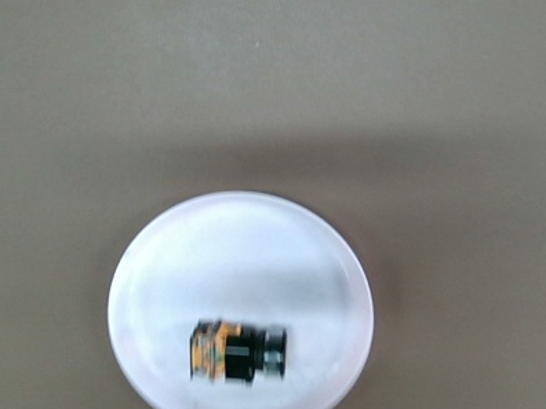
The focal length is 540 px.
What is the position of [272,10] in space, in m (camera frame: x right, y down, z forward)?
(0.000, -0.123, 0.349)

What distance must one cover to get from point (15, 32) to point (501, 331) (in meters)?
0.39

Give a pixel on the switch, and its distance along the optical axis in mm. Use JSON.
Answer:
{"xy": [237, 353], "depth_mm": 359}

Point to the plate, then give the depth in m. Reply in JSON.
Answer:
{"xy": [248, 248], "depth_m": 0.375}

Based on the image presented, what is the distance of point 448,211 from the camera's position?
0.37 m

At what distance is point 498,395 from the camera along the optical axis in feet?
1.27

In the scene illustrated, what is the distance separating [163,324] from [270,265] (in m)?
0.09

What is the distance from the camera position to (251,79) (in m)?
0.36

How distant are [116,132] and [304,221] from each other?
0.457ft

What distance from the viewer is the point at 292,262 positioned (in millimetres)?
375

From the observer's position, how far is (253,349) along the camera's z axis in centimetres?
36.2

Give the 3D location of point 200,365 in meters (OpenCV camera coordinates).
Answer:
(-0.050, 0.111, 0.362)

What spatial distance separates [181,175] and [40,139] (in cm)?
9.7

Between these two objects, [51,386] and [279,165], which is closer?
[279,165]

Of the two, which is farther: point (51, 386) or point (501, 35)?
point (51, 386)

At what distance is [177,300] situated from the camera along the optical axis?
1.259 feet

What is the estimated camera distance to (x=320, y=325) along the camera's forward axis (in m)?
0.38

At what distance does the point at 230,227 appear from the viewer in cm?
37.2

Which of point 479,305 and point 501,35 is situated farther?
point 479,305
